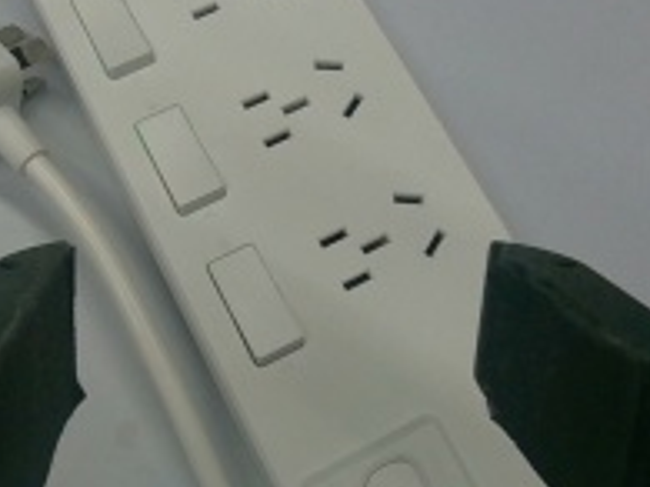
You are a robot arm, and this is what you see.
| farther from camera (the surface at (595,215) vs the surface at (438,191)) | The surface at (595,215) |
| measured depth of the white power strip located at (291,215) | 0.19 m |
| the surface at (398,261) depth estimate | 0.19 m |
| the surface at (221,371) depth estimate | 0.18 m |
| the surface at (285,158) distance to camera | 0.20 m |
